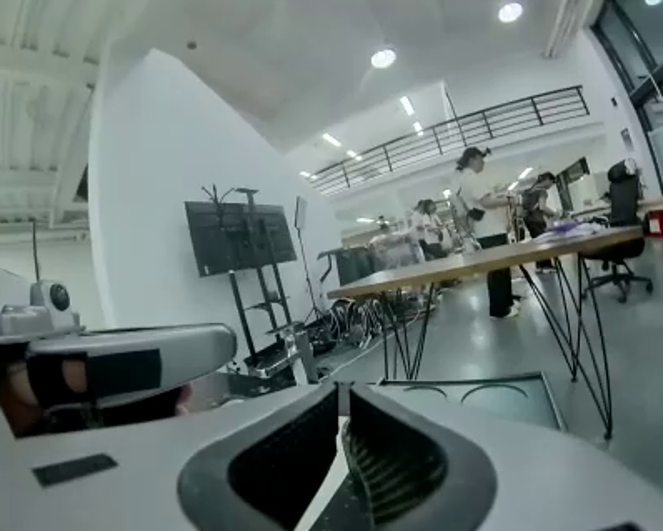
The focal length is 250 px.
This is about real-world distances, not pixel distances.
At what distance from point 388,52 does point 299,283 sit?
4.710 meters

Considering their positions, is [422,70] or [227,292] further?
[422,70]

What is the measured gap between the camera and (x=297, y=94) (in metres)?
5.559

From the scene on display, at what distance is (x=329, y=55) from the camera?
457.7cm

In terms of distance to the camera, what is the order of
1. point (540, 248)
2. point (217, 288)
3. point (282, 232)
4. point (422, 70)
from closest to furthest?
point (540, 248), point (217, 288), point (282, 232), point (422, 70)

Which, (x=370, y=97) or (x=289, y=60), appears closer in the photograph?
(x=289, y=60)

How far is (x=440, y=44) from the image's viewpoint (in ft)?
13.918

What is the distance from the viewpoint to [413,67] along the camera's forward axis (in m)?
4.931

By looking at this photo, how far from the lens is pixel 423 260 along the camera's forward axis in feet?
9.570

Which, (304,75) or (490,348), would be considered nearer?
(490,348)

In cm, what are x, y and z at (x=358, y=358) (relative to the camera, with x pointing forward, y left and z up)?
(215.3, -23.9, -83.2)

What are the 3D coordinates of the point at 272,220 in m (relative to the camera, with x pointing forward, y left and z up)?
(2.733, 0.659, 0.497)

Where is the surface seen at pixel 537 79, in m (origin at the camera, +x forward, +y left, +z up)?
(3.869, -4.666, 4.285)

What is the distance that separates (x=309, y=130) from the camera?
6.901m

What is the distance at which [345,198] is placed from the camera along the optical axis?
20.470 ft

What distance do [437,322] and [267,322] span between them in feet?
5.980

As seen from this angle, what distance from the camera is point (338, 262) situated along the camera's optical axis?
10.634ft

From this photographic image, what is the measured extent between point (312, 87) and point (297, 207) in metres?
4.428

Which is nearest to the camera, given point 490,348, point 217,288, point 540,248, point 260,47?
point 540,248

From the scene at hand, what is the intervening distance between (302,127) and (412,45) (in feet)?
12.002

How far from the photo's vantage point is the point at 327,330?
2.798 m

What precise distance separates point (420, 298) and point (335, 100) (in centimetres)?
568.4

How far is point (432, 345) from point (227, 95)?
22.008 feet
